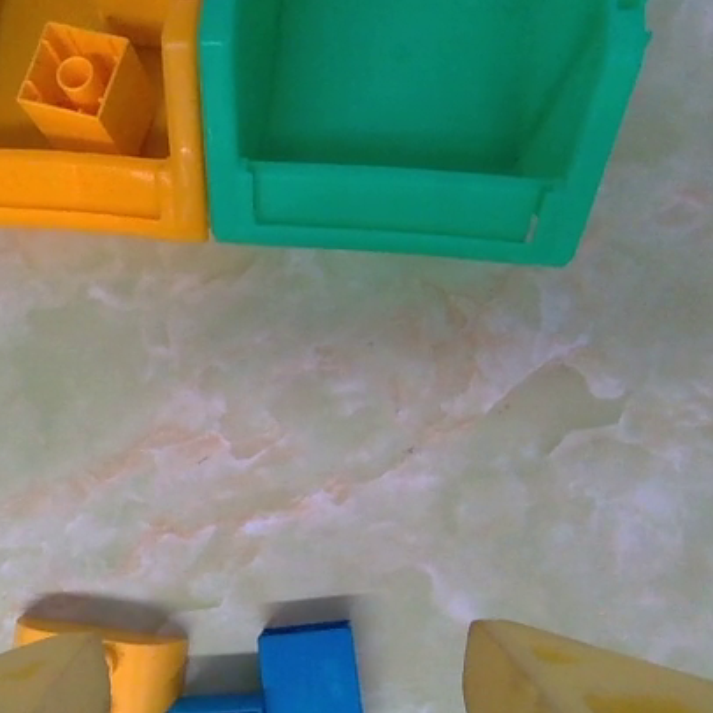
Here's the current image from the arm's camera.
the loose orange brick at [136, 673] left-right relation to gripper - left
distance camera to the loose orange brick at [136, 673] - 227 millimetres
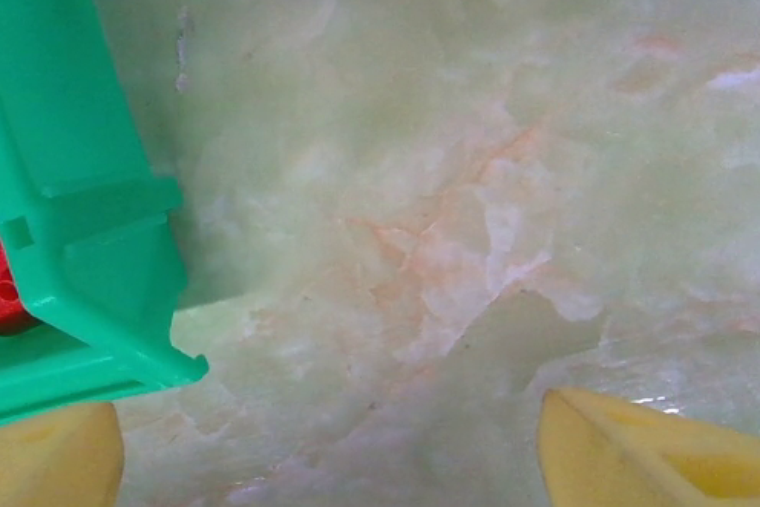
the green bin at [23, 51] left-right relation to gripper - left
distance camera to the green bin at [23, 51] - 150 millimetres
